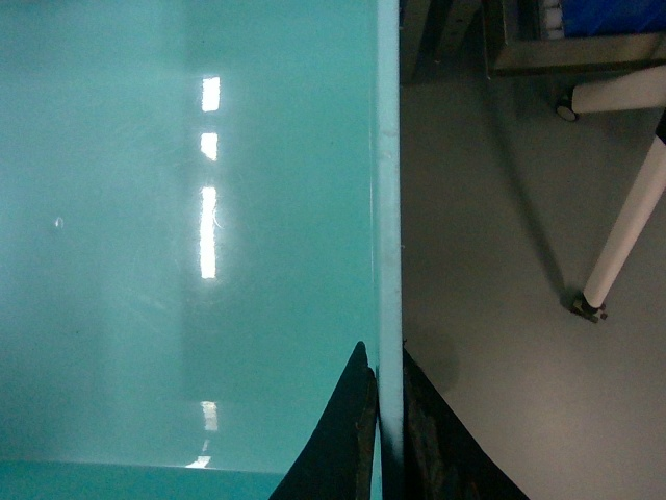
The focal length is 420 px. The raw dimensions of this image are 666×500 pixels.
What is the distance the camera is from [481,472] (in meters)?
0.063

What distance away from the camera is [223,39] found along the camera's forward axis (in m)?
0.181

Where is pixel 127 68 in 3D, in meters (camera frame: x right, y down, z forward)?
(-0.097, -0.086, 0.186)

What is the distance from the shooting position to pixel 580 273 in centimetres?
94.7

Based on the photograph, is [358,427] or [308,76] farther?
[308,76]

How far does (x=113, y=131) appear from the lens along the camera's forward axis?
0.186m

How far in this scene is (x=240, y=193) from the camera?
18.0cm

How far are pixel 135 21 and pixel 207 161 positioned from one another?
0.073 metres

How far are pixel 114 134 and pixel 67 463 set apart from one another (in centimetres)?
14.9

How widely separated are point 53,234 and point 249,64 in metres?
0.117

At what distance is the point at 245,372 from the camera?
0.178m

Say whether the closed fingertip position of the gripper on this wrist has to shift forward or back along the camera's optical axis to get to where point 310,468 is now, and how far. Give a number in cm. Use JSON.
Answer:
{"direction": "back", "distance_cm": 3.8}

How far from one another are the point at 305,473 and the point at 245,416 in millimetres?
125

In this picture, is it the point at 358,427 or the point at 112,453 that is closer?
the point at 358,427

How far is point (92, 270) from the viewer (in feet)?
0.610

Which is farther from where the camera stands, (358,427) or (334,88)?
(334,88)

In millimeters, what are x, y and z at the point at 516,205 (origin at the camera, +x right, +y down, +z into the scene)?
(402, -124, 963)

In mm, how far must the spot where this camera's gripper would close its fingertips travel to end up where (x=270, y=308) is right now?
86

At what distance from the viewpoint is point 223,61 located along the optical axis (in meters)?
0.182

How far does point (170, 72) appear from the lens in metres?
0.184

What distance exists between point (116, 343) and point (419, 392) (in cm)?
15.6

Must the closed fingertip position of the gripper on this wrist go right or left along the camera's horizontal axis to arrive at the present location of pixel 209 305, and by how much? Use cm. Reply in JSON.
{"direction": "left", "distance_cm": 6.6}

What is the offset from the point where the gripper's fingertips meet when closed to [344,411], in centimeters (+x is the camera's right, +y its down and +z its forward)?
(-0.9, 0.4, -2.7)

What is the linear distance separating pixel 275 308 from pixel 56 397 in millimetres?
109

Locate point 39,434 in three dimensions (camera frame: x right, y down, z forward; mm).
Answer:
(-138, 80, 188)
